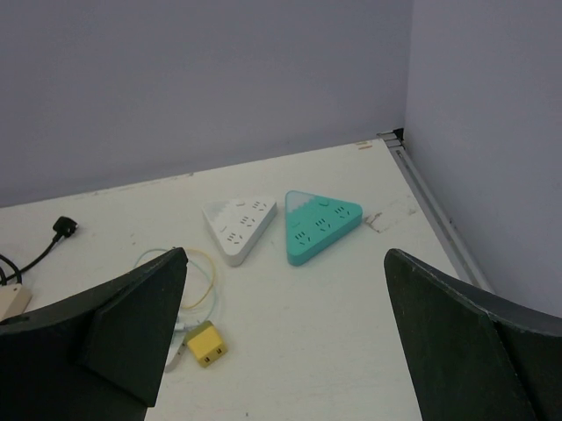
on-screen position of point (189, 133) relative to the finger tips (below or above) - Above
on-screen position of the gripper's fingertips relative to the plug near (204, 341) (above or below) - Above
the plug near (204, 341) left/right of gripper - Left
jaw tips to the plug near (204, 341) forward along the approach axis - 7.9 cm
